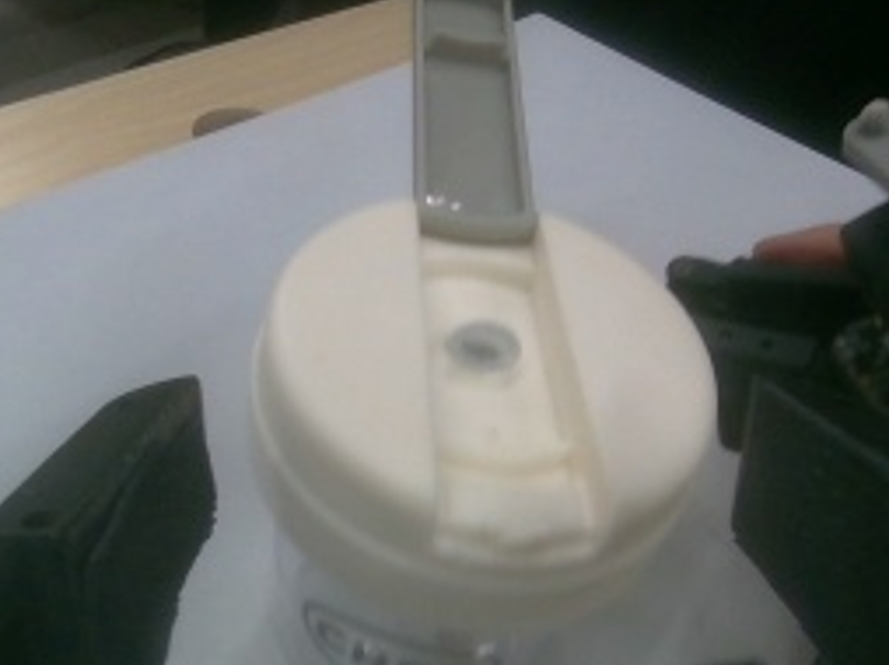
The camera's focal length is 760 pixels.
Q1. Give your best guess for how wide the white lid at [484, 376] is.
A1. 7.3 centimeters

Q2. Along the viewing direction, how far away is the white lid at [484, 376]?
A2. 12.5 centimeters

